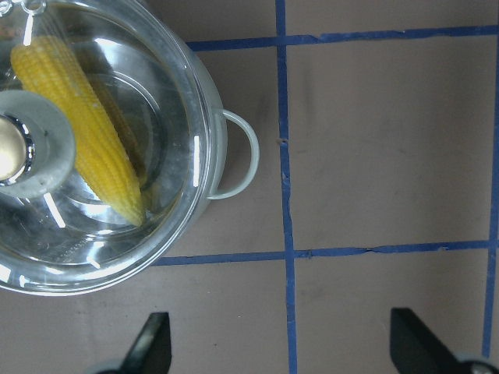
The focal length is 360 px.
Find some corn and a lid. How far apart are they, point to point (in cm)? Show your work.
Corn: at (45, 65), depth: about 29.5 cm
Lid: at (104, 132), depth: about 31.5 cm
Gap across the image: about 6.6 cm
Depth gap = 31.5 - 29.5 = 2.0 cm
Distance = sqrt(gap across the image^2 + depth gap^2) = sqrt(6.6^2 + 2.0^2) = 6.9 cm
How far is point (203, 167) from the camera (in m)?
0.272
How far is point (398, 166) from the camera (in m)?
0.403
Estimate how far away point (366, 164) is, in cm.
40.2
